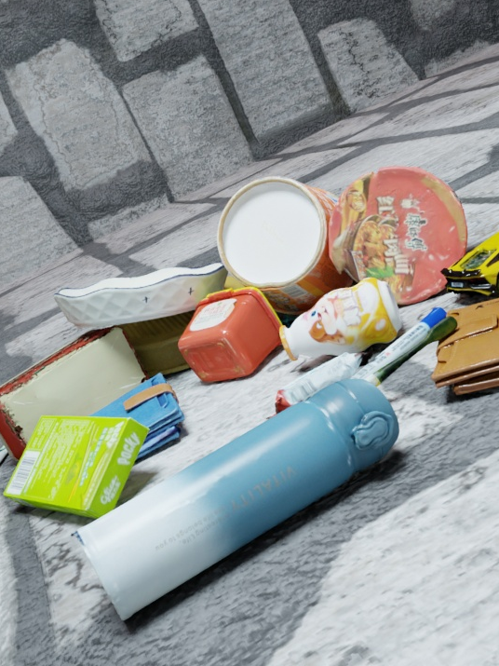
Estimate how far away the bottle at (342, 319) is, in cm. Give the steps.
Edge pixels: (282, 345), (397, 303)
Physical size ~ 11.3 cm
Size in the image = sqrt((397 - 282)**2 + (345 - 303)**2) = 122 px
Focal length ~ 850 px
Depth = focal length * physical size / size in the image = 850 * 11.3 / 122 = 78.7 cm
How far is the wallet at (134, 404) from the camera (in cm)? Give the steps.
Edge pixels: (95, 415), (161, 373)
Physical size ~ 7.7 cm
Size in the image = sqrt((161 - 95)**2 + (415 - 373)**2) = 78 px
Depth = focal length * physical size / size in the image = 850 * 7.7 / 78 = 83.9 cm
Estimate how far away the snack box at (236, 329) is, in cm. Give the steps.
Edge pixels: (177, 342), (280, 342)
Physical size ~ 10.7 cm
Size in the image = 280 - 177 = 103 px
Depth = focal length * physical size / size in the image = 850 * 10.7 / 103 = 88.3 cm
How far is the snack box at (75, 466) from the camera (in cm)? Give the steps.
Edge pixels: (4, 494), (147, 428)
Physical size ~ 13.9 cm
Size in the image = sqrt((147 - 4)**2 + (494 - 428)**2) = 157 px
Depth = focal length * physical size / size in the image = 850 * 13.9 / 157 = 75.3 cm
